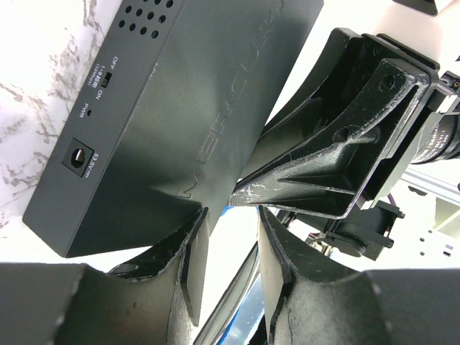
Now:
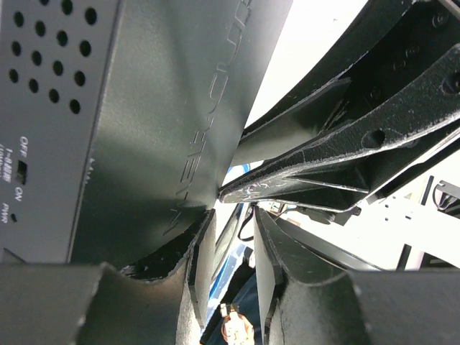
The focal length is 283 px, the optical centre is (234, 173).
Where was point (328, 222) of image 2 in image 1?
[358, 254]
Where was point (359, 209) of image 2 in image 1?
[392, 241]
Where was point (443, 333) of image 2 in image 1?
on the gripper
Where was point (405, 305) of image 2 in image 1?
on the gripper
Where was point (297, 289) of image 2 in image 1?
on the gripper
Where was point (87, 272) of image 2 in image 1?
on the gripper
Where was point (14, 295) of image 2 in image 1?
on the gripper
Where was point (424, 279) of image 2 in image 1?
on the gripper
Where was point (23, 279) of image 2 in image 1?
on the gripper
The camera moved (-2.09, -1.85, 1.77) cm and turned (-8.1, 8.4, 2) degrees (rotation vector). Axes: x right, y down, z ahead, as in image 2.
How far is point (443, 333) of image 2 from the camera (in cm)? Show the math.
In image 1: it moves with the camera, so can't triangulate
Depth ≈ 3.0 cm
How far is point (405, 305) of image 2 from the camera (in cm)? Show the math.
In image 1: it moves with the camera, so can't triangulate
Depth ≈ 3.1 cm
